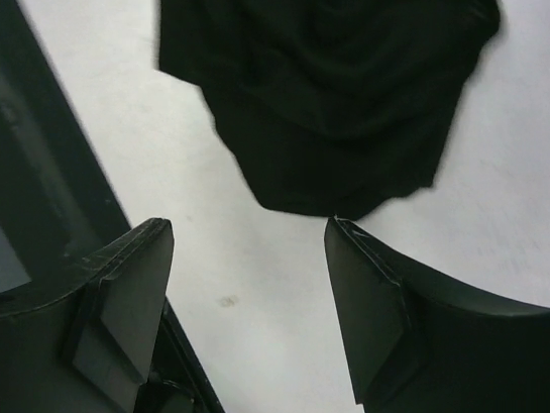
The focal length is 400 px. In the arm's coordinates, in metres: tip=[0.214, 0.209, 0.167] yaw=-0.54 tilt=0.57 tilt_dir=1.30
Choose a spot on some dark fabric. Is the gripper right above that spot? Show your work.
Dark fabric: at (328, 44)
Where the gripper would land: (276, 139)
Gap right in the image ≈ 0.030 m
Gap up in the image ≈ 0.062 m
Image right, in the arm's axes = (cos(yaw), sin(yaw)) = (cos(-0.54), sin(-0.54)) = (0.858, -0.514)
Image up, in the arm's axes = (-sin(yaw), cos(yaw)) = (0.514, 0.858)
Move = gap right · image right + gap up · image up = 0.030 · (0.858, -0.514) + 0.062 · (0.514, 0.858) = (0.058, 0.038) m
Target = tip + move = (0.214, 0.209) + (0.058, 0.038) = (0.272, 0.247) m
Length of the move = √(0.058² + 0.038²) = 0.069 m
Lined up (within 0.02 m)? 0.069 ≥ 0.02, so no
